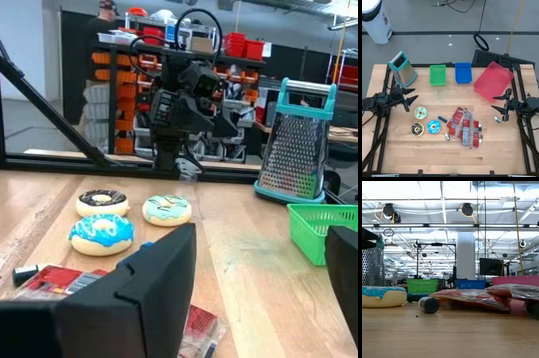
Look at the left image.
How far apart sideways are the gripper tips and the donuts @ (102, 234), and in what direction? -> 17.7 cm to the left
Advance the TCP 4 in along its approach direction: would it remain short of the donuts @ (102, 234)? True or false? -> true
